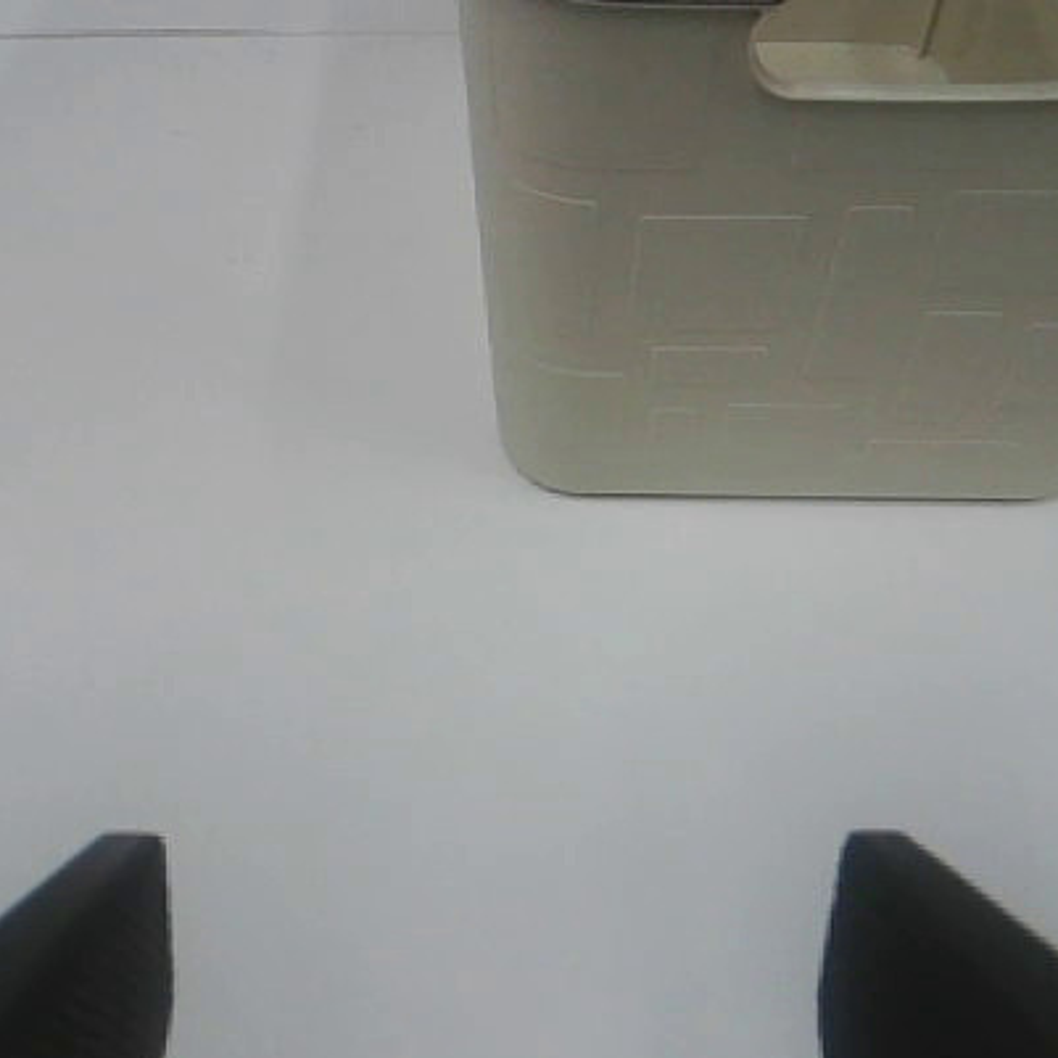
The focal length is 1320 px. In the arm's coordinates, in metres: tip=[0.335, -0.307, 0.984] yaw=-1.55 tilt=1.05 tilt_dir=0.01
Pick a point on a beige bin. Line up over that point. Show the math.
Beige bin: pixel (866, 265)
Spot straight below the gripper: below the picture
Gap right in the picture ≈ 0.112 m
Gap up in the picture ≈ 0.257 m
Picture right, in the arm's axes = (cos(yaw), sin(yaw)) = (cos(-1.55), sin(-1.55)) = (0.021, -1.000)
Picture up, in the arm's axes = (-sin(yaw), cos(yaw)) = (1.000, 0.021)
Move = gap right × picture right + gap up × picture up = 0.112 × (0.021, -1.000) + 0.257 × (1.000, 0.021) = (0.259, -0.107) m
New position = tip + move = (0.335, -0.307) + (0.259, -0.107) = (0.594, -0.414) m
Distance to move = √(0.259² + (-0.107)²) = 0.280 m
Lined up before the move (within 0.02 m)? 0.280 ≥ 0.02, so no
